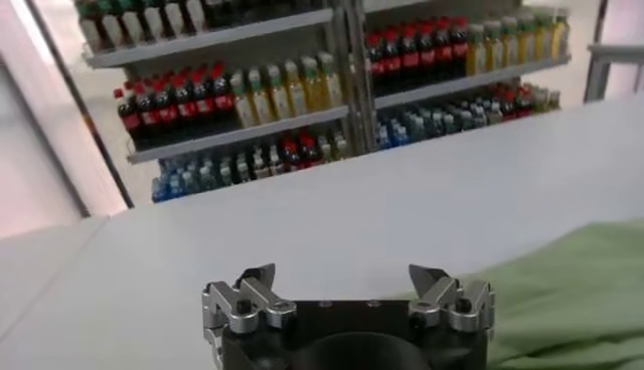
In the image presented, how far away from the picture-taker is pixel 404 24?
1.440 meters

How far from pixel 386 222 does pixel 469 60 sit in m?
1.190

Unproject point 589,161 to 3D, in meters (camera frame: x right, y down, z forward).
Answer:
(0.411, -0.045, 0.506)

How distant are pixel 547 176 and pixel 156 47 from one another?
122.1 cm

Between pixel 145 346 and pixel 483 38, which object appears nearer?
pixel 145 346

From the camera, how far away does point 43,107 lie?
5.570ft

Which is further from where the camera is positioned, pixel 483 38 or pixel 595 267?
pixel 483 38

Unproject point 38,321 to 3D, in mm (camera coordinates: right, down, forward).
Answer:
(-355, 164, 412)

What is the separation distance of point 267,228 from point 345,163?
0.229m

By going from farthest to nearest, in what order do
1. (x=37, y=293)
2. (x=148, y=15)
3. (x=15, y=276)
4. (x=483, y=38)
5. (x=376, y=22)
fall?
(x=376, y=22) → (x=483, y=38) → (x=148, y=15) → (x=15, y=276) → (x=37, y=293)

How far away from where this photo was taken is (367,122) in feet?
4.167

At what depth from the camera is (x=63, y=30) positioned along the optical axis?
151.1 cm

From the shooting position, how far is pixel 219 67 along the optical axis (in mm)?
1323

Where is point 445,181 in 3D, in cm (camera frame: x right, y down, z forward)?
(19.7, -1.4, 52.9)

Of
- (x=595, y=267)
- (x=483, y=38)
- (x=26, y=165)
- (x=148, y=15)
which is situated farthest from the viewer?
(x=26, y=165)

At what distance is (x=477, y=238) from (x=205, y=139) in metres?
1.117

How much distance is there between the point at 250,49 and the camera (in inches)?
58.18

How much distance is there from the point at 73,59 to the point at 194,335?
1779 millimetres

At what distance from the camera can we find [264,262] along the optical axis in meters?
0.434

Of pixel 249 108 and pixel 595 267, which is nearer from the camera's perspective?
pixel 595 267

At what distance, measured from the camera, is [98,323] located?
0.391m

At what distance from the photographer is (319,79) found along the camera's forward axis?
4.249 ft

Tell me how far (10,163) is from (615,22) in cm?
354.6
